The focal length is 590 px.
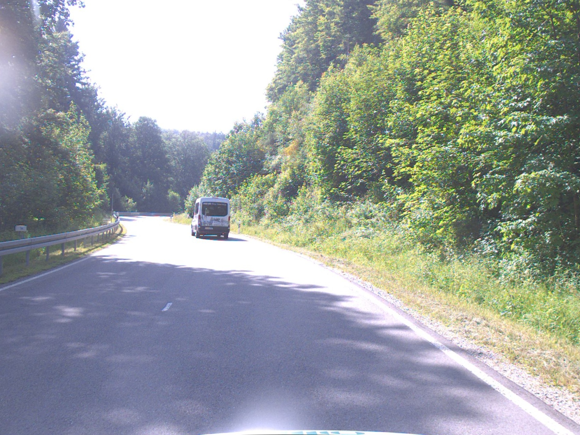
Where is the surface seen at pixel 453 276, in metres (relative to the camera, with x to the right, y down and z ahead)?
(4.00, 1.38, 14.35)

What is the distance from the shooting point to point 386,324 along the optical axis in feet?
27.9

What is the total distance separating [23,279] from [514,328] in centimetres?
1093

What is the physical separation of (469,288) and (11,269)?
12.9 meters

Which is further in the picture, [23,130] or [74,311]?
[23,130]

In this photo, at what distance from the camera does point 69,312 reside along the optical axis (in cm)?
923

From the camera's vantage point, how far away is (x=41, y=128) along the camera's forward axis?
146ft

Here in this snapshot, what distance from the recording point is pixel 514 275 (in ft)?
41.7

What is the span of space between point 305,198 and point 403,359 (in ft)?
114

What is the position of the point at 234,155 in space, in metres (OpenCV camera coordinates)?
(-6.95, -7.46, 73.67)

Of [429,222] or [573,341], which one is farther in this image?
[429,222]

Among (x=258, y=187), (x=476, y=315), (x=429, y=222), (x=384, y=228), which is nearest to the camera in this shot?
(x=476, y=315)

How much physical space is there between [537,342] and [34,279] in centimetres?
1105

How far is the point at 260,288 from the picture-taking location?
12.4 meters

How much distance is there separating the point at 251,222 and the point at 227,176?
24.1m

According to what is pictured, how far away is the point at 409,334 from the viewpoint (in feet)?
25.5

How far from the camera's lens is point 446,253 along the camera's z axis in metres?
17.1

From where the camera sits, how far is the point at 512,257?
13304 mm

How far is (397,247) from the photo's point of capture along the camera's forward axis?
21134 millimetres

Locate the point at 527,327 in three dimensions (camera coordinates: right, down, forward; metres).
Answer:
(3.60, 1.59, 8.88)

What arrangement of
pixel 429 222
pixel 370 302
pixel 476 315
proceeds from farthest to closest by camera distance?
pixel 429 222, pixel 370 302, pixel 476 315

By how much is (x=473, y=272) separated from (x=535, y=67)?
4.45 m
